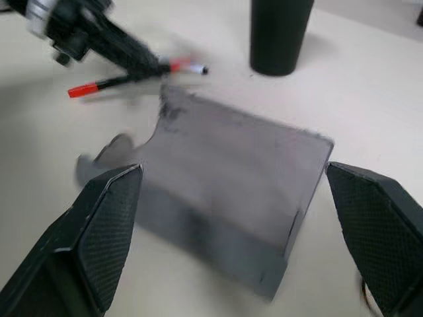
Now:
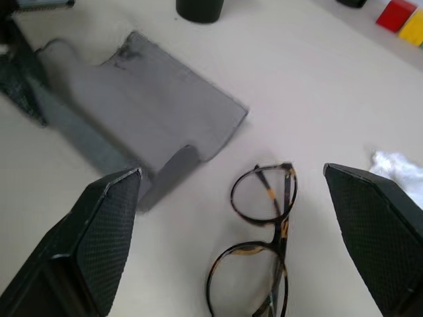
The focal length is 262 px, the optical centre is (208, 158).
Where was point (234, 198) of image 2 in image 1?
hidden
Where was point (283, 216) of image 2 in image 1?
out of view
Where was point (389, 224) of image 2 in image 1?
on the gripper
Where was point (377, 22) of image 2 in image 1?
out of view
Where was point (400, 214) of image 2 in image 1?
on the gripper
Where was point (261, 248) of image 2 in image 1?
out of view
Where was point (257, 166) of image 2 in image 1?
hidden
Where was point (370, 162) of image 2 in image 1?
out of view
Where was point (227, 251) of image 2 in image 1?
out of view
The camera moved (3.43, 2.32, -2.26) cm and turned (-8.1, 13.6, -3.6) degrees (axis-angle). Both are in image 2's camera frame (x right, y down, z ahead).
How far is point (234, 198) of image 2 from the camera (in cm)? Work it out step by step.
Match in image 1: hidden, so can't triangulate
Estimated depth ≈ 19.6 cm
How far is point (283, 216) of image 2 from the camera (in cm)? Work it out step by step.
Match in image 1: out of view, so can't triangulate
Estimated depth ≈ 19.3 cm
